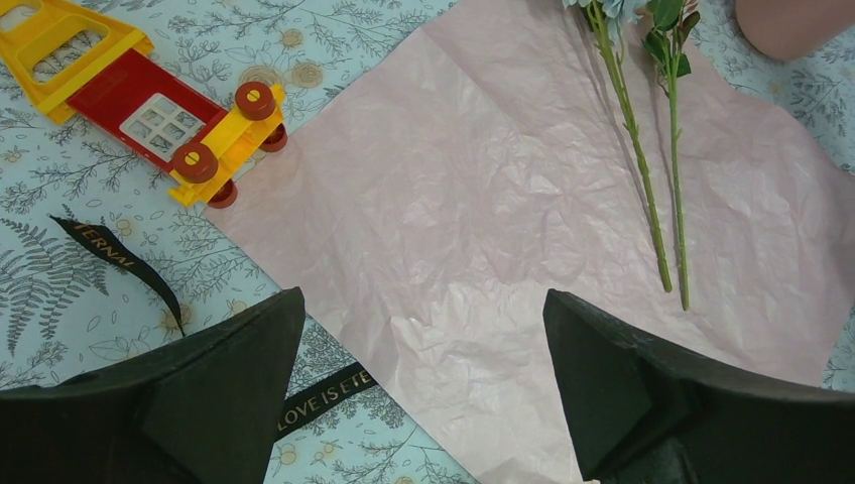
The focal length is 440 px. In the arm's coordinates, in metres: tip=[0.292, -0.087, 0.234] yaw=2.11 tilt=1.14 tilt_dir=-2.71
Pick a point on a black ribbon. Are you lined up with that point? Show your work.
Black ribbon: at (93, 236)
Where the gripper would land if it went straight down: (364, 335)
Gap right in the picture ≈ -0.205 m
Gap up in the picture ≈ 0.067 m
Picture right, in the arm's axes = (cos(yaw), sin(yaw)) = (cos(2.11), sin(2.11)) = (-0.513, 0.858)
Picture up, in the arm's axes = (-sin(yaw), cos(yaw)) = (-0.858, -0.513)
Move = gap right × picture right + gap up × picture up = -0.205 × (-0.513, 0.858) + 0.067 × (-0.858, -0.513) = (0.048, -0.210) m
New position = tip + move = (0.292, -0.087) + (0.048, -0.210) = (0.340, -0.297) m
Length of the move = √(0.048² + (-0.210)²) = 0.215 m
Lined up (within 0.02 m)? 0.215 ≥ 0.02, so no
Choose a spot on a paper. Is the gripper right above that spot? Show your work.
Paper: at (447, 201)
Where the gripper would land if it went straight down: (364, 335)
Gap right in the picture ≈ 0.069 m
Gap up in the picture ≈ 0.122 m
Picture right, in the arm's axes = (cos(yaw), sin(yaw)) = (cos(2.11), sin(2.11)) = (-0.513, 0.858)
Picture up, in the arm's axes = (-sin(yaw), cos(yaw)) = (-0.858, -0.513)
Move = gap right × picture right + gap up × picture up = 0.069 × (-0.513, 0.858) + 0.122 × (-0.858, -0.513) = (-0.140, -0.003) m
New position = tip + move = (0.292, -0.087) + (-0.140, -0.003) = (0.152, -0.090) m
Length of the move = √((-0.140)² + (-0.003)²) = 0.140 m
Lined up (within 0.02 m)? 0.140 ≥ 0.02, so no
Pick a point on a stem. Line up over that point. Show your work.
Stem: at (604, 44)
Where the gripper would land if it went straight down: (364, 335)
Gap right in the picture ≈ 0.237 m
Gap up in the picture ≈ 0.305 m
Picture right, in the arm's axes = (cos(yaw), sin(yaw)) = (cos(2.11), sin(2.11)) = (-0.513, 0.858)
Picture up, in the arm's axes = (-sin(yaw), cos(yaw)) = (-0.858, -0.513)
Move = gap right × picture right + gap up × picture up = 0.237 × (-0.513, 0.858) + 0.305 × (-0.858, -0.513) = (-0.383, 0.047) m
New position = tip + move = (0.292, -0.087) + (-0.383, 0.047) = (-0.091, -0.040) m
Length of the move = √((-0.383)² + 0.047²) = 0.386 m
Lined up to begin with (within 0.02 m)? 0.386 ≥ 0.02, so no
